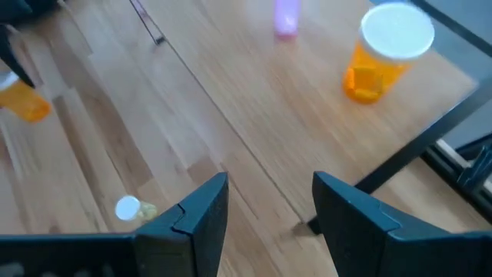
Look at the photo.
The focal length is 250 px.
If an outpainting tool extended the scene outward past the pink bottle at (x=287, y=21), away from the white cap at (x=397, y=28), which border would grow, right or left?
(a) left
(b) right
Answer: (a) left
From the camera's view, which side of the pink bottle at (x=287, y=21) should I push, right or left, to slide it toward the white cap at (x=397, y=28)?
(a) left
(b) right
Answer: (a) left
